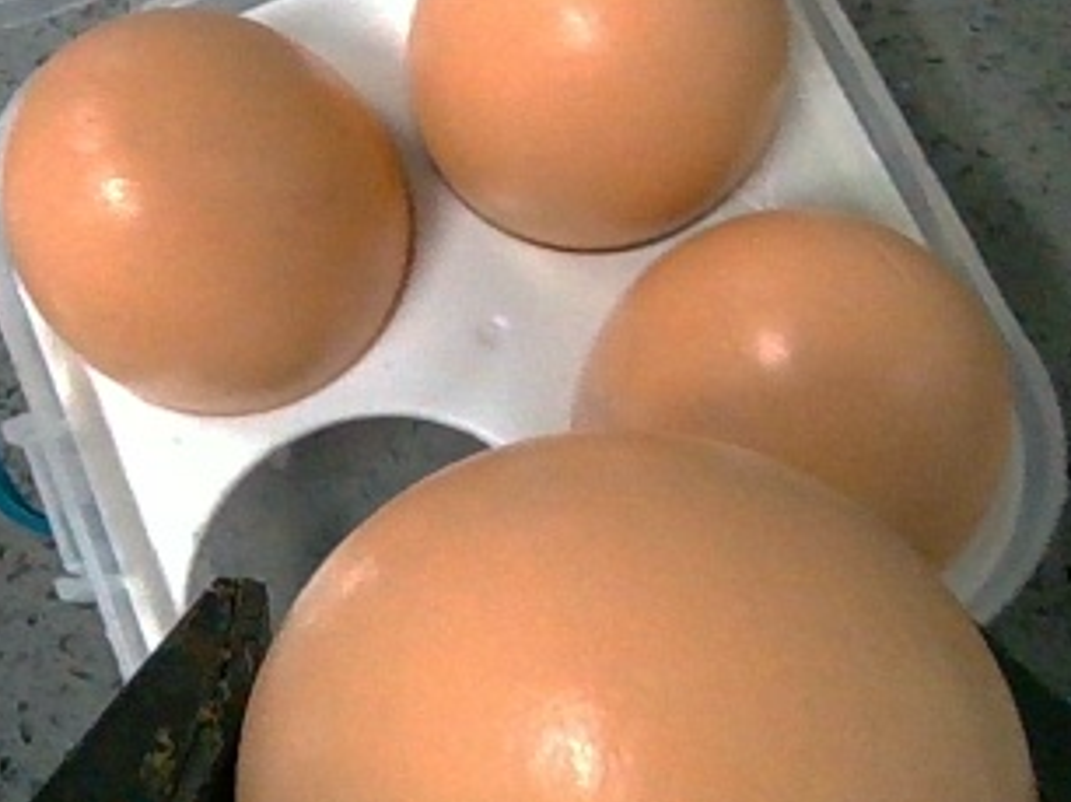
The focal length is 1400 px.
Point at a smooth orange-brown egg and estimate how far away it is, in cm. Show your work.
Location: (201, 187)
Edge pixels: (53, 58), (352, 358)
Size in pixels = sqrt((352 - 53)^2 + (358 - 58)^2) = 424 px
Actual size: about 4.3 cm
Depth = focal length * actual size / size in pixels = 1400 * 4.3 / 424 = 14.2 cm
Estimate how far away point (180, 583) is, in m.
0.149
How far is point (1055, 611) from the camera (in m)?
0.172
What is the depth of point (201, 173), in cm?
13.3
